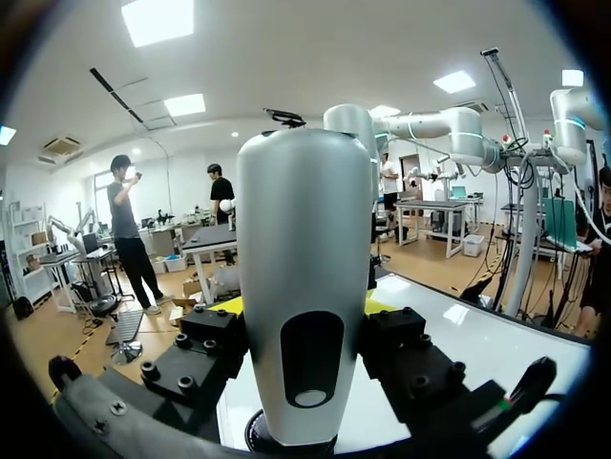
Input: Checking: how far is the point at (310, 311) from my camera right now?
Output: 7.1 centimeters.
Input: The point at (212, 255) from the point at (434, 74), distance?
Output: 398.2 centimeters.
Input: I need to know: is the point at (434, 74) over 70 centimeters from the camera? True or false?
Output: True.
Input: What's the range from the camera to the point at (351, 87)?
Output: 252.1 centimeters.
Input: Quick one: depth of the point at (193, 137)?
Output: 349.0 centimeters.
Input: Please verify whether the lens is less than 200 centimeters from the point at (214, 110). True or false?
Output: False.
